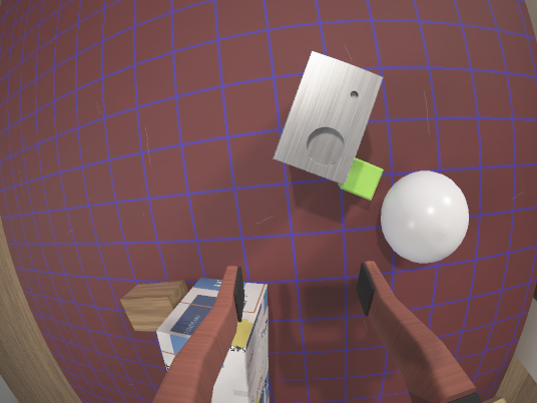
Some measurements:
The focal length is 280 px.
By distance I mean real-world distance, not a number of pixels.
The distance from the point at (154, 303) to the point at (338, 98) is 22.4 cm.
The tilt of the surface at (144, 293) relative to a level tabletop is 90 deg.
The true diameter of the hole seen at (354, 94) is 0.4 cm.
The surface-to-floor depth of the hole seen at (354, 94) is 0.4 cm.
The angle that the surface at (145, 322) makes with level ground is 0 deg.
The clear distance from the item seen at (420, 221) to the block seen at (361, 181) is 0.9 cm.
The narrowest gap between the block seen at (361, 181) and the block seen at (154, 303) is 17.1 cm.
